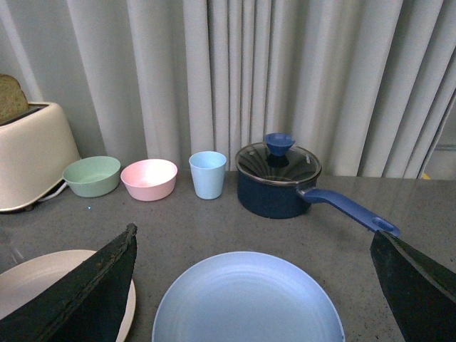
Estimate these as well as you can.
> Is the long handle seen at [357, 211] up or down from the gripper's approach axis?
To aim directly at the long handle seen at [357, 211], the end effector must shift, in its own frame, down.
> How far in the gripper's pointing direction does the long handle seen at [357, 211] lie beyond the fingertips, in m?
0.25 metres forward.
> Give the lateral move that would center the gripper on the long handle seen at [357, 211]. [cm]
For the long handle seen at [357, 211]: 18 centimetres to the right.
